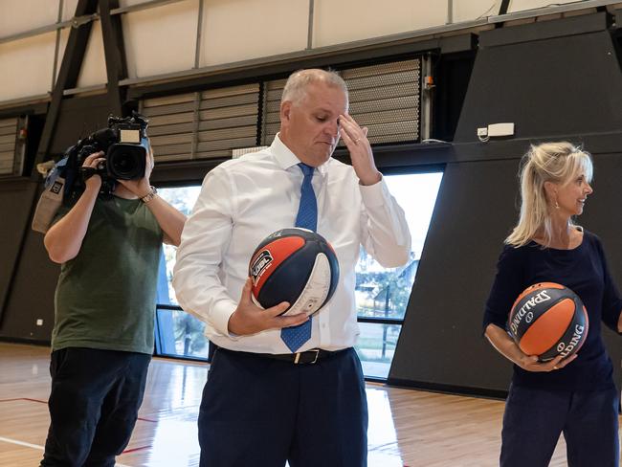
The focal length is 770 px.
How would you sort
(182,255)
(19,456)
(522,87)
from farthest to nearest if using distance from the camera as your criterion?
(522,87)
(19,456)
(182,255)

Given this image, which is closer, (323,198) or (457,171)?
(323,198)

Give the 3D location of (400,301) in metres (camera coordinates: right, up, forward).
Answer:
(0.93, -0.71, 7.96)

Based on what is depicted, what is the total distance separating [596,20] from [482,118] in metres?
1.31

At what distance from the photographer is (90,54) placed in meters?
10.5

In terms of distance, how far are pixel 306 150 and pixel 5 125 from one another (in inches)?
412

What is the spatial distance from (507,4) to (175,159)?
14.7 feet

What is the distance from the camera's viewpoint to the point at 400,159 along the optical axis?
25.6ft

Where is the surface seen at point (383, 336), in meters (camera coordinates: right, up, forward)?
(0.75, -1.07, 7.95)

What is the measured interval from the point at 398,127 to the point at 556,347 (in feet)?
19.1

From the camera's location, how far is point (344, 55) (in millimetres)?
8141

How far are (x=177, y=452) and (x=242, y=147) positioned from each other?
514 centimetres

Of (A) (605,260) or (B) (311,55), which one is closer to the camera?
(A) (605,260)

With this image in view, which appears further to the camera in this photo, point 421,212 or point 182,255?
point 421,212

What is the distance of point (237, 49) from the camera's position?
913 cm

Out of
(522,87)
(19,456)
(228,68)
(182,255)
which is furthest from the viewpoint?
(228,68)

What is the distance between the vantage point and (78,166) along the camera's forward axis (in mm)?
2686

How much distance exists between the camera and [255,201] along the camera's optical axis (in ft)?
6.20

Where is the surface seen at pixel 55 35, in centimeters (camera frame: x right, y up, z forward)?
(-361, 280, 1085)

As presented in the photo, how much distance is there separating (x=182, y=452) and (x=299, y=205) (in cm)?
277

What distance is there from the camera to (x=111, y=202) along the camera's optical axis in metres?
2.67

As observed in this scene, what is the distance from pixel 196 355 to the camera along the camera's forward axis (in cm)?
943

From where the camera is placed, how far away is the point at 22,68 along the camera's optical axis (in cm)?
1132
